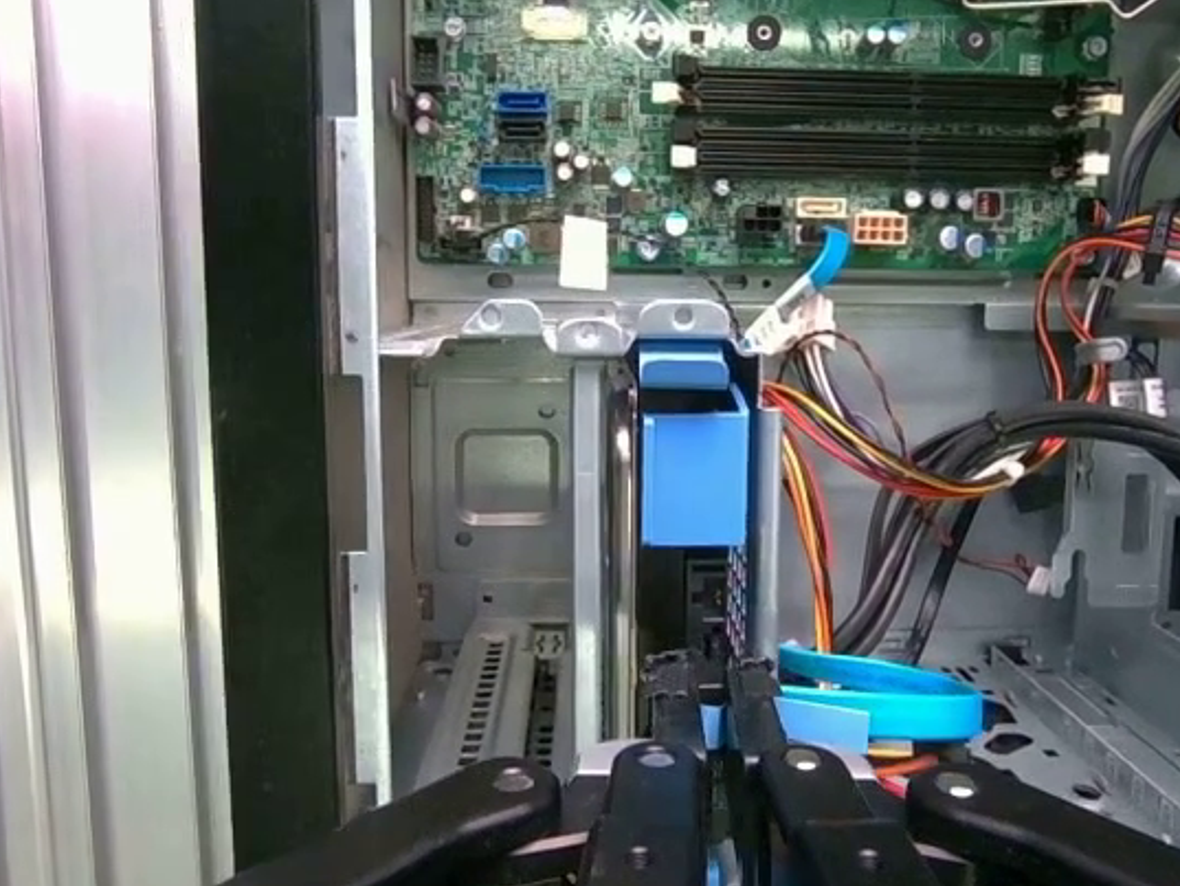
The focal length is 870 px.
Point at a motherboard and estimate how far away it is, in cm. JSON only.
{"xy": [706, 49], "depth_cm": 30.5}
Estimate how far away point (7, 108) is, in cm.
30.8
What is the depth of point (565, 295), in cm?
31.2
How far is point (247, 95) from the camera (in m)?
0.144
